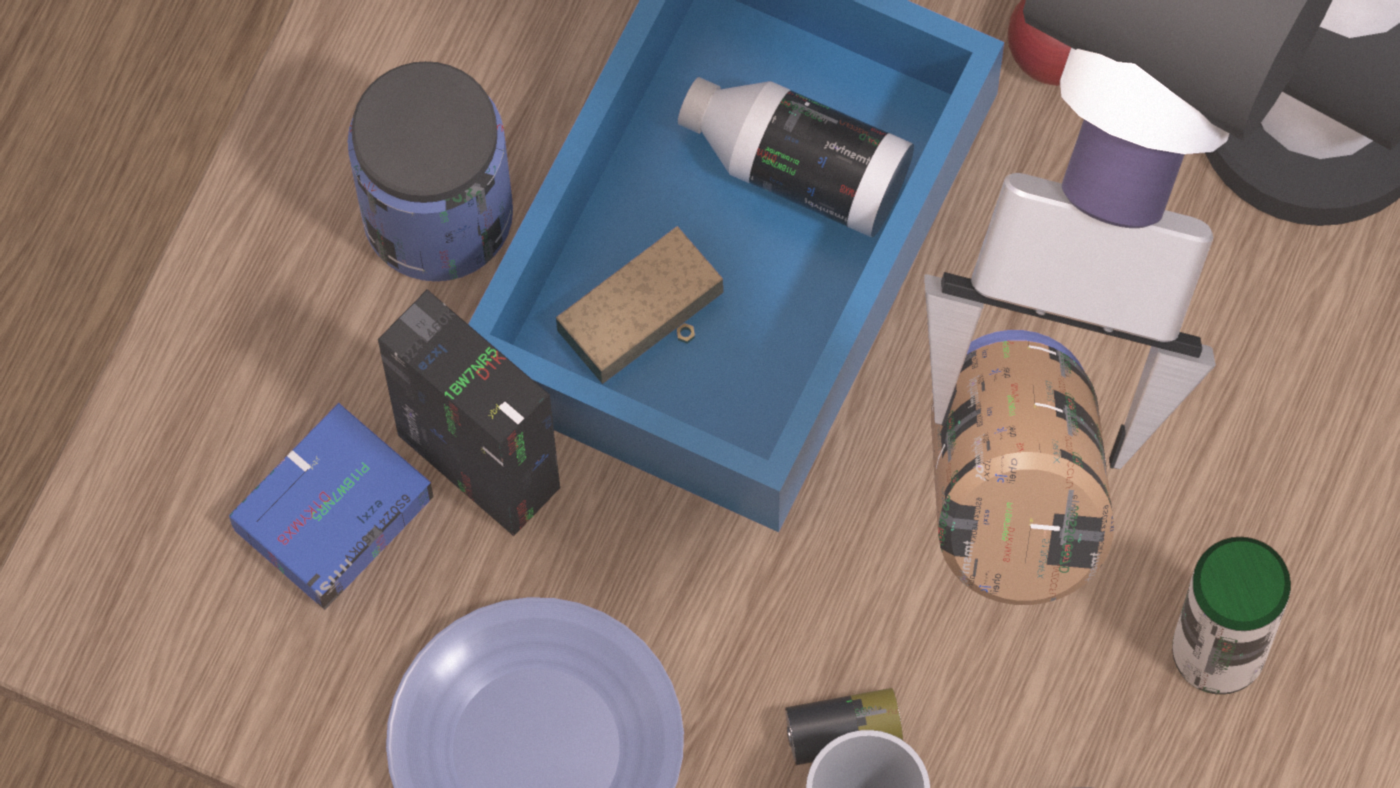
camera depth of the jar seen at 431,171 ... 2.62 metres
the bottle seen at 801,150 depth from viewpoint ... 2.70 metres
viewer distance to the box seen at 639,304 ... 2.70 metres
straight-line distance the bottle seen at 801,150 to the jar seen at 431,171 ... 0.22 metres
